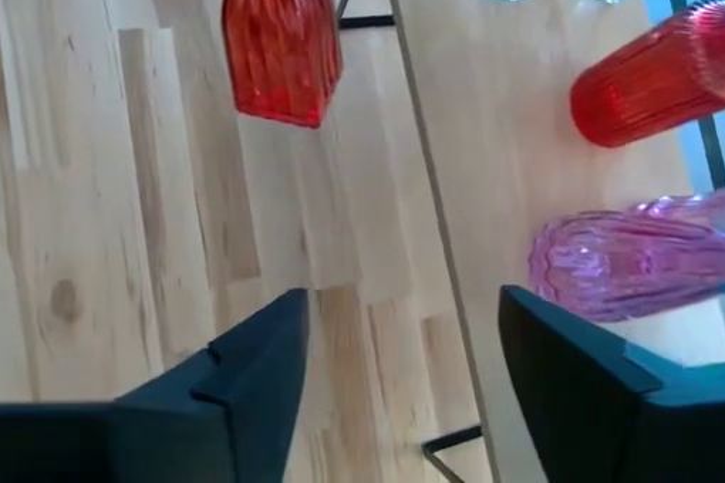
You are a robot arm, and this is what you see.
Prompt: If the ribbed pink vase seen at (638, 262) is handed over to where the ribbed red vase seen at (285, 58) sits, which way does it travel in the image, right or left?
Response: left

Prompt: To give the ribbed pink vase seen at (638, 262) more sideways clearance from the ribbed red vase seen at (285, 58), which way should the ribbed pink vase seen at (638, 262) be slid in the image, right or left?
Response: right

